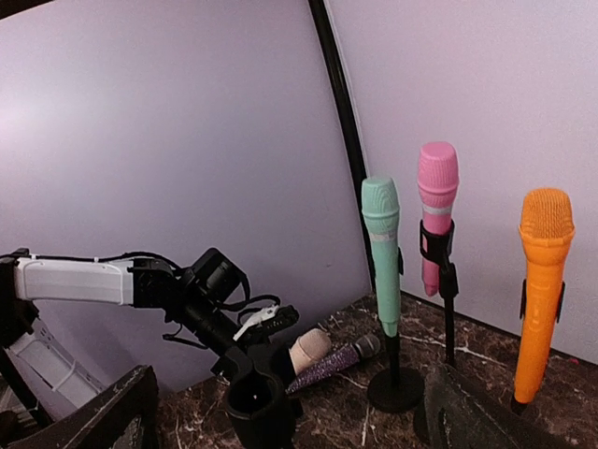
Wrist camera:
Is the orange microphone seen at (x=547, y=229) leftward or rightward of the gripper? -> Right.
Quick one: depth of the orange microphone? Round it. Spell it out. -> Eighteen centimetres.
